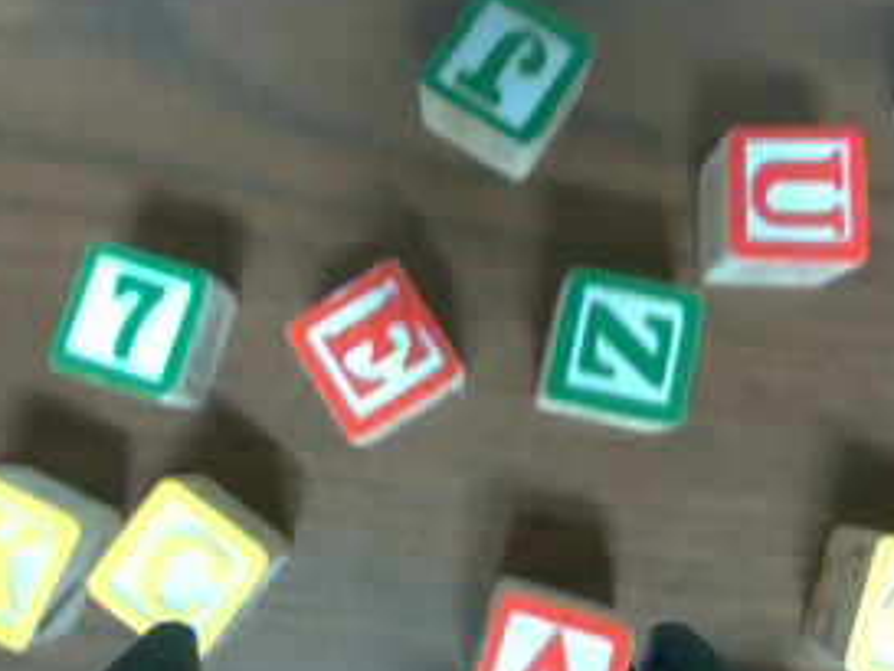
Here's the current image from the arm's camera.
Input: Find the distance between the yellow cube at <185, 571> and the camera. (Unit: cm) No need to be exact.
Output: 23 centimeters
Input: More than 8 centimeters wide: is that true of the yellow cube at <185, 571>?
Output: no
